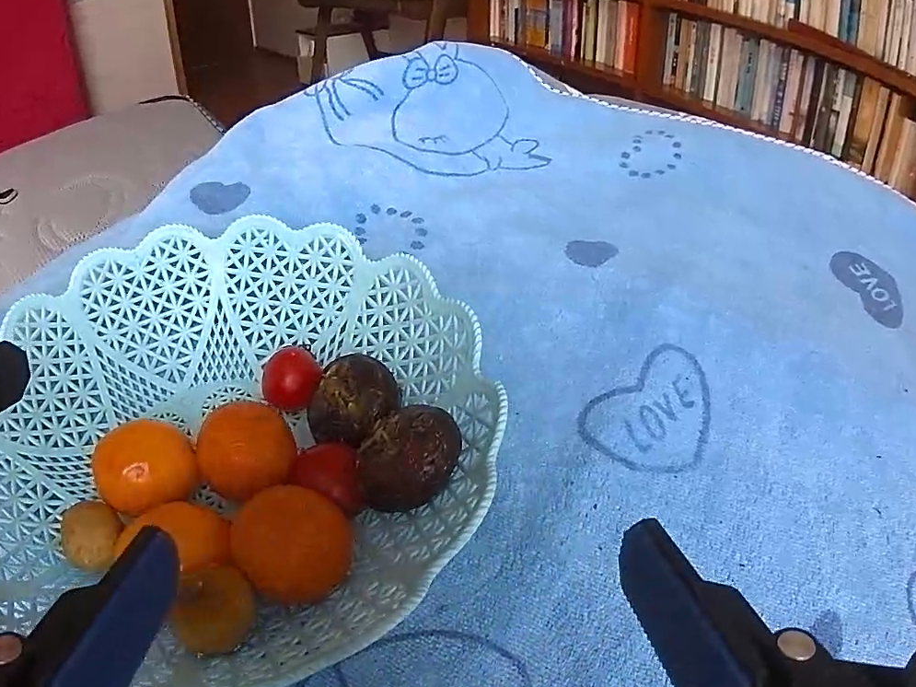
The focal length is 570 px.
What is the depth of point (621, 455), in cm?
22.3
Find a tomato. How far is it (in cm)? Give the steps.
Location: (324, 469)
Edge pixels: (299, 453), (358, 486)
Span in pixels = √((358 − 299)² + (486 − 453)²) = 68 px
Physical span ≈ 2.5 cm
Distance = focal length × physical span ÷ span in pixels = 570 × 2.5 ÷ 68 = 21.0 cm
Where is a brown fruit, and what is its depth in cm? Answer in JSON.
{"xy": [212, 614], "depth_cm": 14.6}
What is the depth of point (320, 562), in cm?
16.3
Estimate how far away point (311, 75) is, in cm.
297.3
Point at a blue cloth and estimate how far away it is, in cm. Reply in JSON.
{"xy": [734, 340], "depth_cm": 26.5}
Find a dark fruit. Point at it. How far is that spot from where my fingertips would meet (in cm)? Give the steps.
Where the fingertips would meet: at (403, 524), depth ≈ 12.9 cm
Dark fruit: at (406, 460), depth ≈ 18.3 cm
Forward = object depth − fingertip depth = 18.3 − 12.9 = 5.4 cm
Right of the fingertips ≈ 0.1 cm
Down from the fingertips ≈ -0.6 cm
Straight-line distance = √(forward² + right² + down²) = √(5.4² + 0.1² + (-0.6)²) = 5.4 cm
